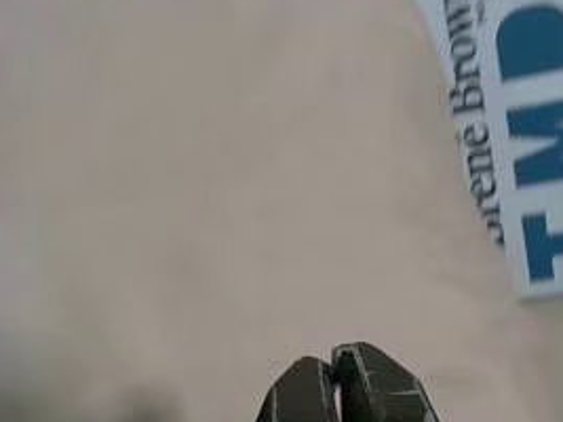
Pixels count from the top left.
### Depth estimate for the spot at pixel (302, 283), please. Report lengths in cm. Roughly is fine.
It's roughly 24 centimetres from the lens.

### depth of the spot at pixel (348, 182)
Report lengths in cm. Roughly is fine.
About 25 centimetres from the camera.

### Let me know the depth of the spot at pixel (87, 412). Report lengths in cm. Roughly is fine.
I'd estimate 21 centimetres.

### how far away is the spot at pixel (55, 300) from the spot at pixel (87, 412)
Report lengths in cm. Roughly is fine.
approx 3 centimetres

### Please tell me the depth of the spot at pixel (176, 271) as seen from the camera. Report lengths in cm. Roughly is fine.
Roughly 23 centimetres from the viewpoint.

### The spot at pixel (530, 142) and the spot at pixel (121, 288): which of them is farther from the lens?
The spot at pixel (530, 142) is further.

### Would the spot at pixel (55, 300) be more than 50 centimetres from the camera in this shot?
no

